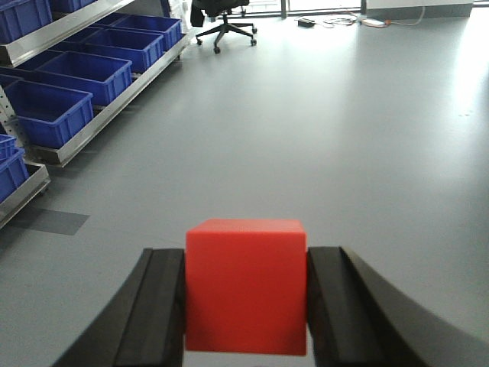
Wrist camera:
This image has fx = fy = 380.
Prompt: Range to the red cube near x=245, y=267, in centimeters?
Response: Its depth is about 10.4 centimeters.

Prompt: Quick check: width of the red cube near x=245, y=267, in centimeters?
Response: Around 3.3 centimeters across.

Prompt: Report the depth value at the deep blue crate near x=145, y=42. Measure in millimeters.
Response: 2763 millimeters.

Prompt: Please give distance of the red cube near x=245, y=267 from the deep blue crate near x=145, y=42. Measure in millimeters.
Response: Looks like 2920 millimeters.

